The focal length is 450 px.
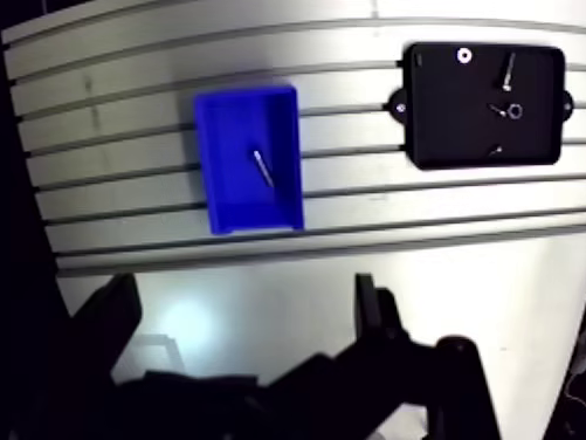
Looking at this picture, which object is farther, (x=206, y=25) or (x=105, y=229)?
(x=105, y=229)

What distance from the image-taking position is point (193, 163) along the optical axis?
53.1 cm

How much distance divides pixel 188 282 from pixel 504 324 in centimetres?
46.1

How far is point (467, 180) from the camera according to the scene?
530mm

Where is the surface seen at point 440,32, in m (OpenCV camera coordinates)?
(0.165, -0.216, 0.460)

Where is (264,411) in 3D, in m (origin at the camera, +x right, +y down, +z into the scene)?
(-0.006, 0.039, 0.087)

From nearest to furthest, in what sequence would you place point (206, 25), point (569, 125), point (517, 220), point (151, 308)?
point (206, 25) < point (569, 125) < point (517, 220) < point (151, 308)

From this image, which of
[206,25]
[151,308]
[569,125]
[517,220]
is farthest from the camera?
[151,308]

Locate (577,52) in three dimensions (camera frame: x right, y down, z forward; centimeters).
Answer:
(35.5, -21.7, 45.4)

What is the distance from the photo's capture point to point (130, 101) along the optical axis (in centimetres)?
49.9

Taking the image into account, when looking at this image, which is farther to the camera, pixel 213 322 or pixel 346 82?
pixel 213 322

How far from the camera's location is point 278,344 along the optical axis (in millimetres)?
626

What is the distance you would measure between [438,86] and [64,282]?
562mm

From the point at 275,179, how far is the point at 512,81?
31.2cm

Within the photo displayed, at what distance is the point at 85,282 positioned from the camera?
0.583 meters

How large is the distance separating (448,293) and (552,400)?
361 millimetres

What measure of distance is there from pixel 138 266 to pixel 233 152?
0.685 ft

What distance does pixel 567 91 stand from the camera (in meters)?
0.469

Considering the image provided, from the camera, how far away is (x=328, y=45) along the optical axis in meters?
0.471

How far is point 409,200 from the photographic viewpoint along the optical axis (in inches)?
21.32

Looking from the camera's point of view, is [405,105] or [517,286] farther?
[517,286]

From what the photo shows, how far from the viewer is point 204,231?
0.565m

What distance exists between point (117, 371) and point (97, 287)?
0.533ft
